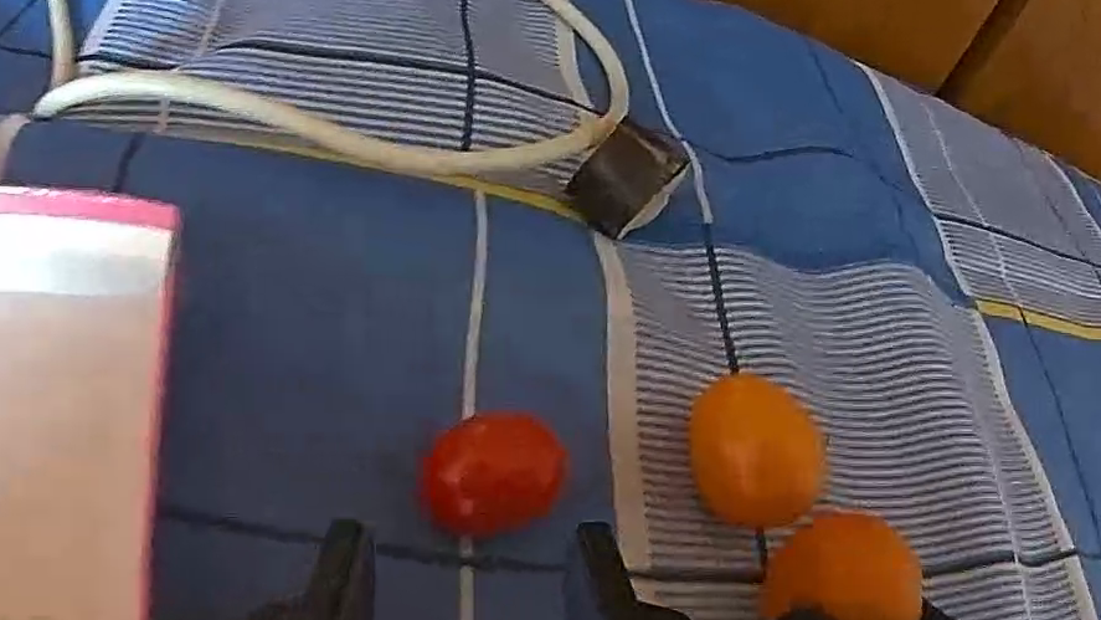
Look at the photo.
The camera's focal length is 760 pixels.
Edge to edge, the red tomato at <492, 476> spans 3.0 cm.
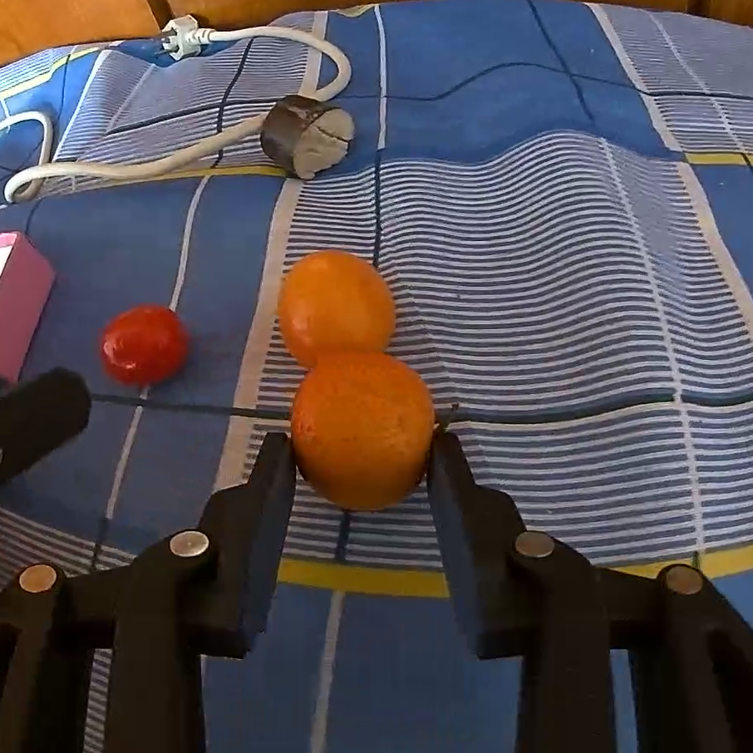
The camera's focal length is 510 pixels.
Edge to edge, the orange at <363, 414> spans 3.2 cm.
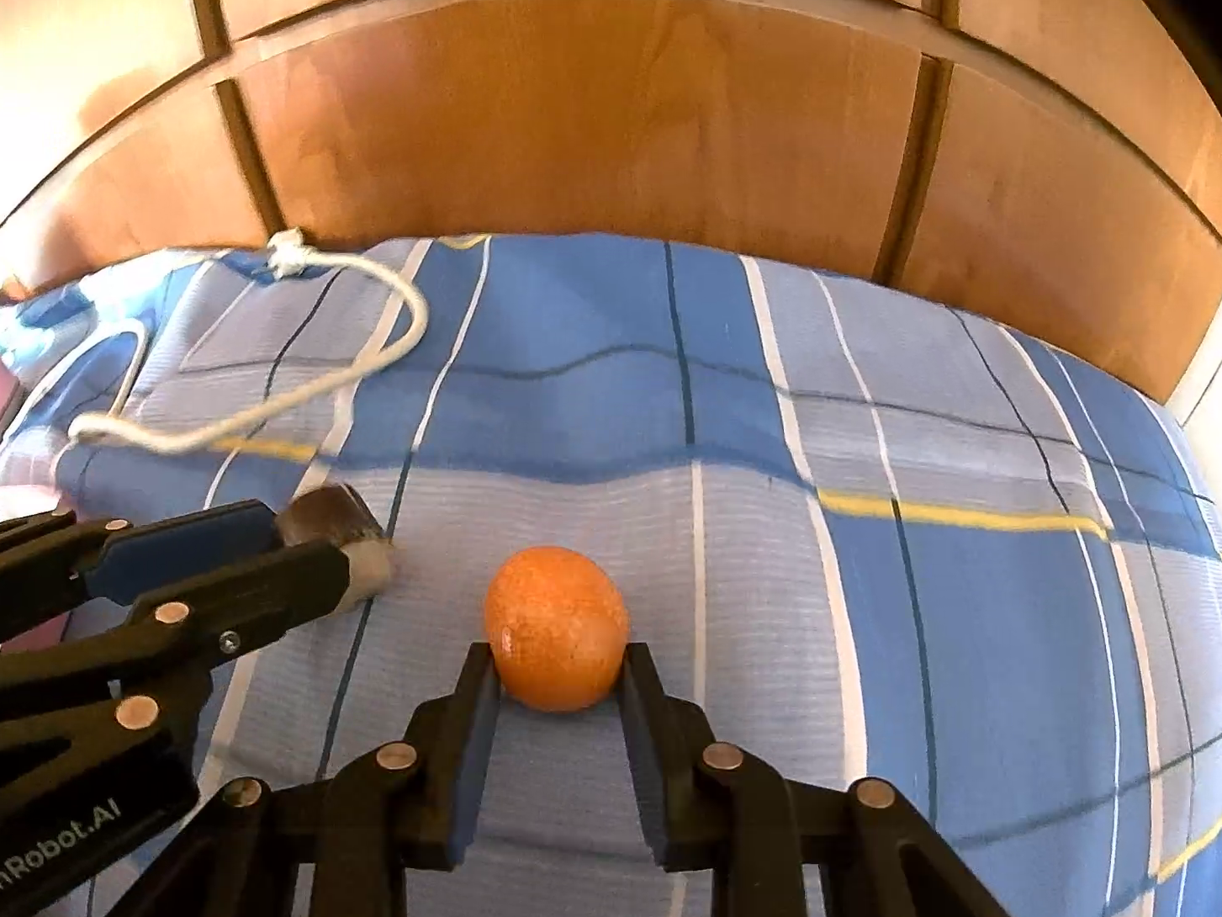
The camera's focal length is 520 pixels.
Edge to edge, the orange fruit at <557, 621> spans 3.2 cm.
